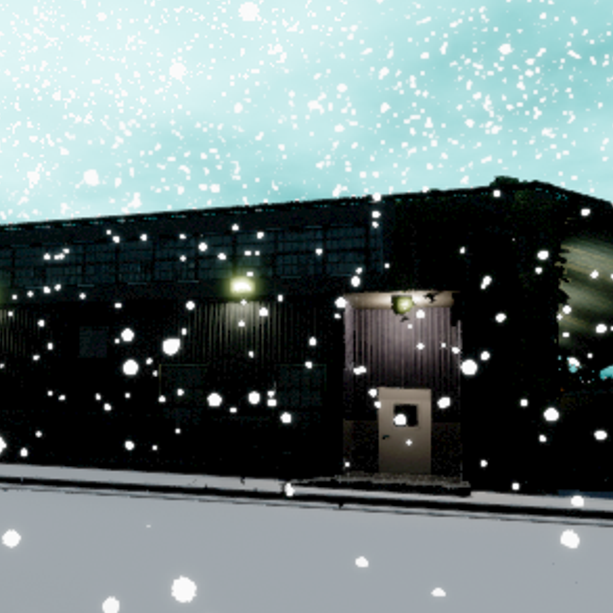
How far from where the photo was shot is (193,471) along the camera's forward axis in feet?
62.1

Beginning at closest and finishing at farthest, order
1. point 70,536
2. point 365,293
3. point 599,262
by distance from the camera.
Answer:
1. point 70,536
2. point 365,293
3. point 599,262

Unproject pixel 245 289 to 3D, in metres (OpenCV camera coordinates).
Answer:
(-1.88, -0.42, 19.51)

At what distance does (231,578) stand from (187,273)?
45.5 feet

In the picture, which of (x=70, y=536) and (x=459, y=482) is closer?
(x=70, y=536)

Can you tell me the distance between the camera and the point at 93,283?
20.8 metres

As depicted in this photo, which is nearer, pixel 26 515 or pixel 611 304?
pixel 26 515

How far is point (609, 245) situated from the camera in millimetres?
20591

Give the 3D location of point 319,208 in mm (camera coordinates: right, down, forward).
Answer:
(218, -2748, 19684)

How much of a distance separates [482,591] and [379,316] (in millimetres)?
13619

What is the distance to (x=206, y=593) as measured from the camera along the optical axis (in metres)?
6.53

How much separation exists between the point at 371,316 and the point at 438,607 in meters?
14.5

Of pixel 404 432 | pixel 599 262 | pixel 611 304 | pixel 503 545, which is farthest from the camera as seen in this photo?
pixel 611 304

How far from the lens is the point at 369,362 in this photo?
2061 cm

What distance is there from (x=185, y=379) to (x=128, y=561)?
12.0 meters

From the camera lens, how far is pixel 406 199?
756 inches

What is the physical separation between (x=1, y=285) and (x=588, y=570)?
19.1 metres

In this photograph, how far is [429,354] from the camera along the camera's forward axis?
20.3 meters

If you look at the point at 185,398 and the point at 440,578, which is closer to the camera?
the point at 440,578

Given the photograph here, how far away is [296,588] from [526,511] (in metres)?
8.72

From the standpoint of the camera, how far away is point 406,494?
616 inches

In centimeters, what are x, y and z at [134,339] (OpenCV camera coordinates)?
(-535, 108, 2000)

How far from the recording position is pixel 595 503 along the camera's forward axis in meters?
15.7
